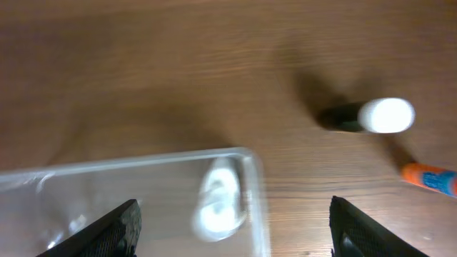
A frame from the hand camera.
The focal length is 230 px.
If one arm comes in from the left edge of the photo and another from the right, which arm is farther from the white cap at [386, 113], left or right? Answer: left
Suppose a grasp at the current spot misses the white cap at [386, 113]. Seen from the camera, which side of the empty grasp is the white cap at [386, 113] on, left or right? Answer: right
